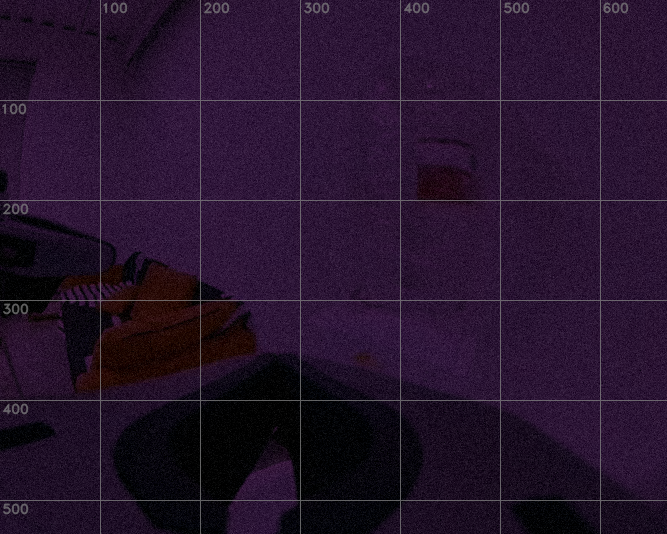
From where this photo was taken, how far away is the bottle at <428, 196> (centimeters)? 38.3 cm
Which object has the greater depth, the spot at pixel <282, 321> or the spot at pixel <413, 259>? The spot at pixel <282, 321>
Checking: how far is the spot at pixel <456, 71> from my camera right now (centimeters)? 35.2 cm
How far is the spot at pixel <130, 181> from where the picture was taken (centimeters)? 180.4 cm
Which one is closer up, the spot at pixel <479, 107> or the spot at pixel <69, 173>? The spot at pixel <479, 107>
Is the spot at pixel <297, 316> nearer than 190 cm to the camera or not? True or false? True
